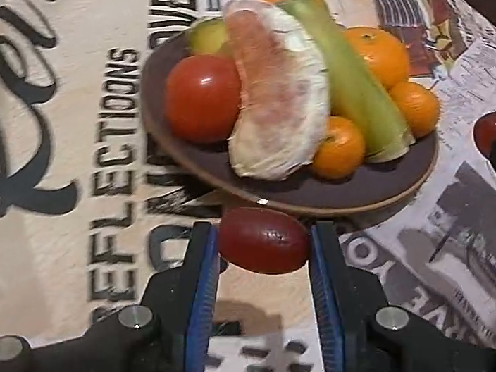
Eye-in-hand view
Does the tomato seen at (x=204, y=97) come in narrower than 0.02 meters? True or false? false
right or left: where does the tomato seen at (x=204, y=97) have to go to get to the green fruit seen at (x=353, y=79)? right
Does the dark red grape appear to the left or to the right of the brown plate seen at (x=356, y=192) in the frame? left
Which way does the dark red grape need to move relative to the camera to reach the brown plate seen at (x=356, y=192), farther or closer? farther
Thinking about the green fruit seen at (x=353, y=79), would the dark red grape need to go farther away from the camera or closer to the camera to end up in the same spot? farther
